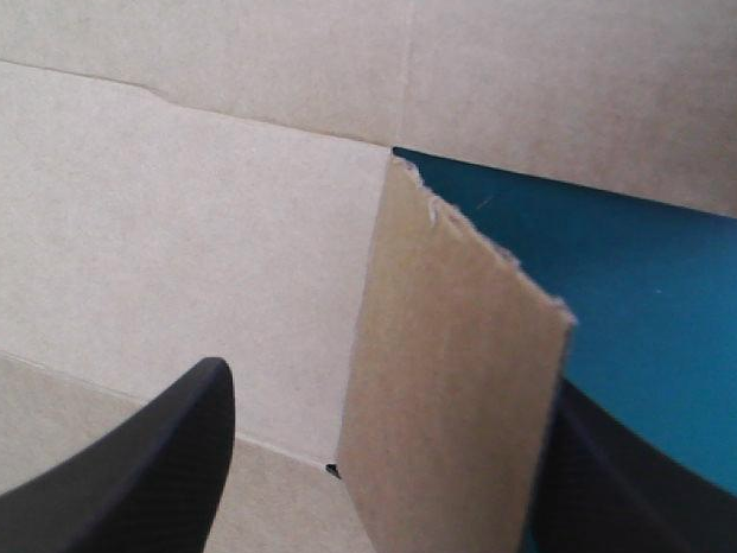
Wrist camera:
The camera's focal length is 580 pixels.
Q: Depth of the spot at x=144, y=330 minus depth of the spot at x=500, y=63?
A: 3.2 in
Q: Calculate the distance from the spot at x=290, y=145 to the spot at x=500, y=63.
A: 2.5 in
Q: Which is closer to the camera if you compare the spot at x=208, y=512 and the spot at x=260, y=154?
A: the spot at x=208, y=512
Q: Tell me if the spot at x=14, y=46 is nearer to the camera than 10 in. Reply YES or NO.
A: YES
